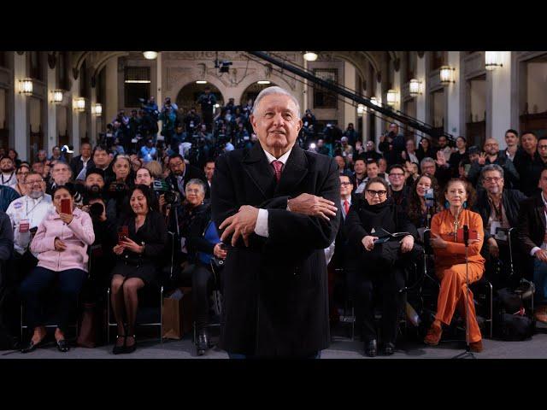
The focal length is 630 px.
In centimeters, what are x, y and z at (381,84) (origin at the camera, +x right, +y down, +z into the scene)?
(403, -447, 2356)

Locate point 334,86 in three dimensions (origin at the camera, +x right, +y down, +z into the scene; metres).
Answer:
(1.96, -3.80, 20.28)

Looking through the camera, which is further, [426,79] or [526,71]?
[426,79]

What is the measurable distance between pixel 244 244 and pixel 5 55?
16663 mm

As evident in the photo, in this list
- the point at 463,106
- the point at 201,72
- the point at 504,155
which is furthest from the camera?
the point at 201,72

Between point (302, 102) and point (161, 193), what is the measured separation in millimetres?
24945

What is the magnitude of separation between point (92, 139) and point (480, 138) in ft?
56.2

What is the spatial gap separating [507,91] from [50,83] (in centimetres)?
1441

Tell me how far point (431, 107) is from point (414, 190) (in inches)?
477

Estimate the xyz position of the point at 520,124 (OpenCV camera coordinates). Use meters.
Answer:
(4.76, -1.56, 12.20)

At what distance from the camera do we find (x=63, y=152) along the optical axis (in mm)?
11844

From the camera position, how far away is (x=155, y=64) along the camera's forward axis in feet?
96.5

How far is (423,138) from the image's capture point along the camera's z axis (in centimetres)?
1337

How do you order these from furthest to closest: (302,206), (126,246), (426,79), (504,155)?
(426,79) > (504,155) > (126,246) > (302,206)

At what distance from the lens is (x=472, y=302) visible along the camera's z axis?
5.28 m

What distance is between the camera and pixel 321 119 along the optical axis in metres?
31.4

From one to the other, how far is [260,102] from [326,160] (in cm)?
30

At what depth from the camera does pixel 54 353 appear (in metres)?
5.21

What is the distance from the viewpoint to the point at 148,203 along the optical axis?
577 cm

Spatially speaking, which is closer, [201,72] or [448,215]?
[448,215]

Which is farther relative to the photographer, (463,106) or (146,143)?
(463,106)

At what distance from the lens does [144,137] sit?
1381cm

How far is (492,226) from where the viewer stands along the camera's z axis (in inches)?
245
